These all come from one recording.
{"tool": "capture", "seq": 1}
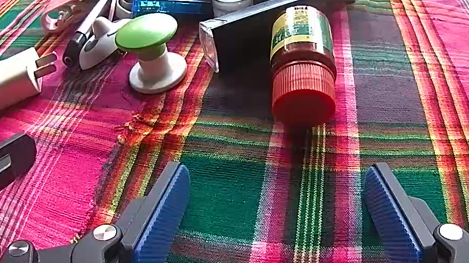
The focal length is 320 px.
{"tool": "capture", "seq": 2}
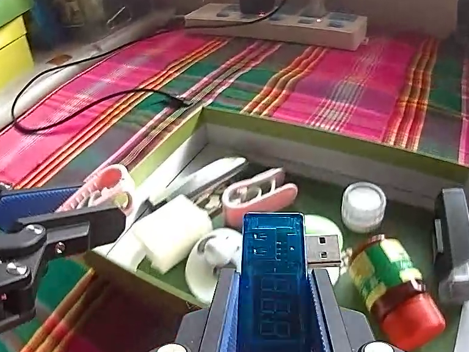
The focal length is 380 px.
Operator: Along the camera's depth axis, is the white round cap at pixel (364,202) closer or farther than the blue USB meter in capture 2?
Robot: Farther
